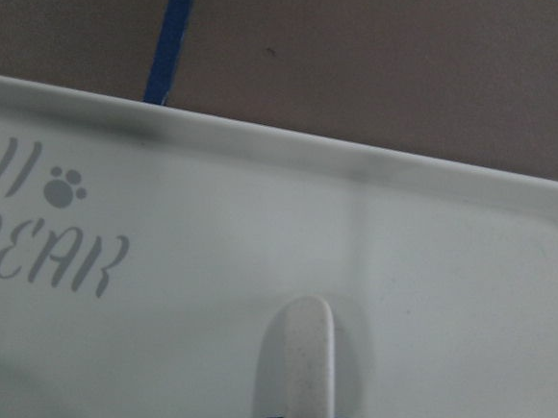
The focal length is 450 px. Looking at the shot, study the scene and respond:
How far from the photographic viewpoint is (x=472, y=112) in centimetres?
17.6

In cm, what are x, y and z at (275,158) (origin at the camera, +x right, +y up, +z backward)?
(-0.1, 1.9, -17.0)

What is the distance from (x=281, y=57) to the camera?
0.179m

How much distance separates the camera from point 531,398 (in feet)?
0.529

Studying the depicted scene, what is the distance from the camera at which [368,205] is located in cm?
17.0

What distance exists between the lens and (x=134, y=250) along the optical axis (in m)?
0.168

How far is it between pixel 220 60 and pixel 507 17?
0.117 m

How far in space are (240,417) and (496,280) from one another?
0.106 m

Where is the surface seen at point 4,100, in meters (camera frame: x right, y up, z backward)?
(-0.105, 0.042, -0.170)

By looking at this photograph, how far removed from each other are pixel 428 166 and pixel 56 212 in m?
0.140

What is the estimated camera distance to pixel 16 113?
0.563 feet

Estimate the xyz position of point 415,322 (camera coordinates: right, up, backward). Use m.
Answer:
(0.050, -0.042, -0.165)

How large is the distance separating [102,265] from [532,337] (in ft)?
0.527

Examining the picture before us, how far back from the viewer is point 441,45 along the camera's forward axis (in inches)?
7.05

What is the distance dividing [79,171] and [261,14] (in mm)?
95

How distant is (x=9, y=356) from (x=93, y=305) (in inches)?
1.41

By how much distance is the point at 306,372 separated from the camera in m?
0.140

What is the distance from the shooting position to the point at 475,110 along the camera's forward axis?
0.578ft
